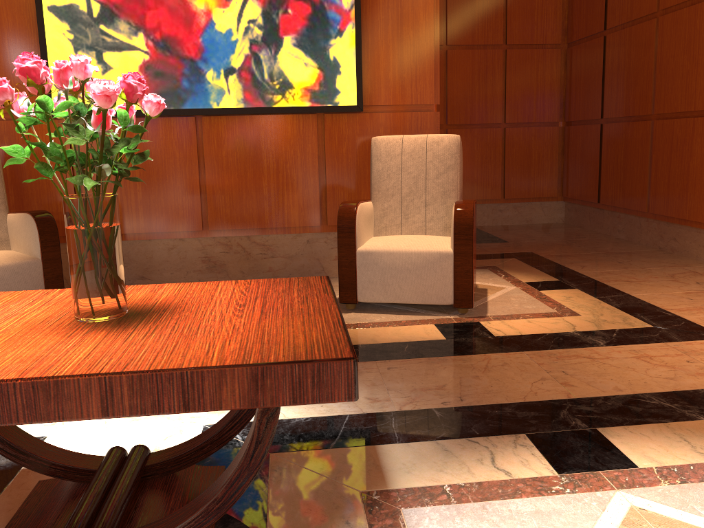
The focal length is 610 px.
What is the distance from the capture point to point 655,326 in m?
2.98

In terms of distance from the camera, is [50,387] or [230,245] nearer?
[50,387]

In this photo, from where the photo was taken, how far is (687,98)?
177 inches

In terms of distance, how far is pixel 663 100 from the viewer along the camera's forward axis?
479cm

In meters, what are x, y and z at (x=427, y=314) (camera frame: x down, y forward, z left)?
(0.40, 3.29, -0.41)

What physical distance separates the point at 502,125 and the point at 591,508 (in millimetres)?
5358

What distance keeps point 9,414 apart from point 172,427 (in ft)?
3.37

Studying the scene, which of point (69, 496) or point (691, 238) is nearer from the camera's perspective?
point (69, 496)

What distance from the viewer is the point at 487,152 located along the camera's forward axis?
645cm

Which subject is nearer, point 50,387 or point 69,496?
point 50,387

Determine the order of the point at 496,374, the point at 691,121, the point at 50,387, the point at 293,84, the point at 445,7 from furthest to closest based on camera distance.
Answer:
the point at 445,7 > the point at 691,121 > the point at 293,84 > the point at 496,374 > the point at 50,387

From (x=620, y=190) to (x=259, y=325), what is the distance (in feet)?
16.2

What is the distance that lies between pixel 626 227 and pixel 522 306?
2.62 m

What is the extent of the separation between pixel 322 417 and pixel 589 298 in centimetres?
208

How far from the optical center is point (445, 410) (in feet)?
6.93

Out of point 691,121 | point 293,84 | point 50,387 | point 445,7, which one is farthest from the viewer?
point 445,7

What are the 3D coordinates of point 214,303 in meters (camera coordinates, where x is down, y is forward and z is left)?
(0.16, 1.53, 0.35)

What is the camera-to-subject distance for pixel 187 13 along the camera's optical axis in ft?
12.5

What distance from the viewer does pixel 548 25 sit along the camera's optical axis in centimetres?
632

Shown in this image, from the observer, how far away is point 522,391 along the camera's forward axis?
2.26m

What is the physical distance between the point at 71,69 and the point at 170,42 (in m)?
2.76

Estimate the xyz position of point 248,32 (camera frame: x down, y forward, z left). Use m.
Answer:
(-1.32, 3.87, 0.66)

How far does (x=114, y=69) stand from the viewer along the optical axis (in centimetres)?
382
